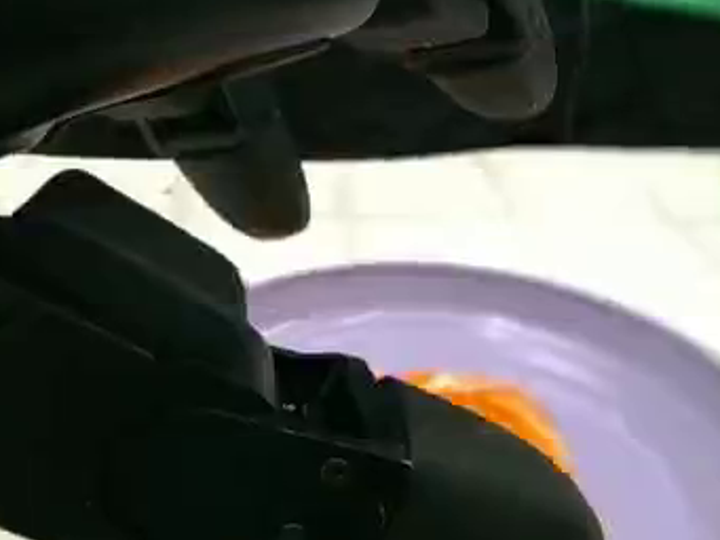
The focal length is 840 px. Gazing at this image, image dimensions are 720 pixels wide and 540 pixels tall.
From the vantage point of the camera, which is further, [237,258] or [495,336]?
[237,258]

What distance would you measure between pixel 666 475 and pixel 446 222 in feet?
0.685

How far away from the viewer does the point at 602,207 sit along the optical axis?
0.461m

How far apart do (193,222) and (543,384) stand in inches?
8.20

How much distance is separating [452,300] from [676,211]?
7.99 inches

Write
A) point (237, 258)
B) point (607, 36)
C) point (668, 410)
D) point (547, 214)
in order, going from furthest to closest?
1. point (607, 36)
2. point (547, 214)
3. point (237, 258)
4. point (668, 410)

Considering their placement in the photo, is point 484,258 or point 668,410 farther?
point 484,258

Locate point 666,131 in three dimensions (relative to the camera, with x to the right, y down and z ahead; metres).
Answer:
(0.317, -0.144, 0.845)

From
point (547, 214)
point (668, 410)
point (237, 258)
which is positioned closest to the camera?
point (668, 410)

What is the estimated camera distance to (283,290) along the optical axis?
30.4 centimetres

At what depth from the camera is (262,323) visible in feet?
0.978

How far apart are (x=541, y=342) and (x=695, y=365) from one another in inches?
2.21

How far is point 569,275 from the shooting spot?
384mm

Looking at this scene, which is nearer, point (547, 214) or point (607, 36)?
point (547, 214)

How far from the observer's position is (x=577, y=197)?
0.474 metres

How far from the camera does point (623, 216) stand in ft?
1.485

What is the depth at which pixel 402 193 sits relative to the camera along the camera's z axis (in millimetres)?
470

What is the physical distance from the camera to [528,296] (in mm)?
314

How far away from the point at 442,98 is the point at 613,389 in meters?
0.563

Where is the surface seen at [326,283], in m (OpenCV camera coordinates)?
(-0.012, 0.005, 0.312)

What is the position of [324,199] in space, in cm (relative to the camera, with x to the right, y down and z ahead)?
(-1.9, -3.9, 45.8)

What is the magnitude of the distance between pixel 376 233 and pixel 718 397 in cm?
19.9

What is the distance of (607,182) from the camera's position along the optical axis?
1.635 feet
